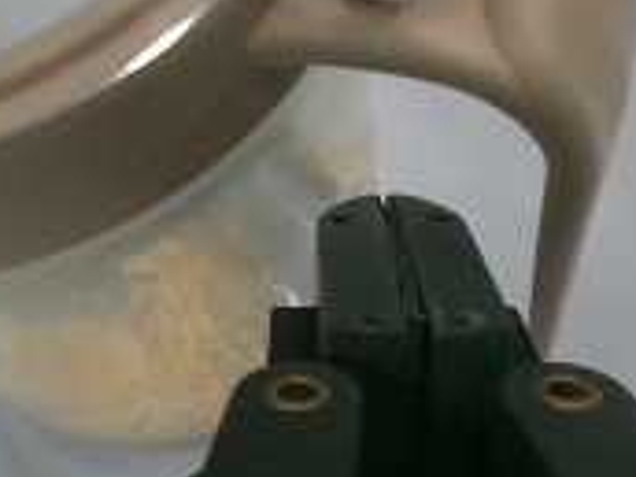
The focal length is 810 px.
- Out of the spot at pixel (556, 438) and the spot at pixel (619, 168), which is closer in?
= spot at pixel (556, 438)
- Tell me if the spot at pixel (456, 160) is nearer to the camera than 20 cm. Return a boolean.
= true
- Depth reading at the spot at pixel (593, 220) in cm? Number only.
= 14.5
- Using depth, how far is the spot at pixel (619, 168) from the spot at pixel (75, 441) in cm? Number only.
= 10.9
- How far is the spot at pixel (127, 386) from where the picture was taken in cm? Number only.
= 14.0
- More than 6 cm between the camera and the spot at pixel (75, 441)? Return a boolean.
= true
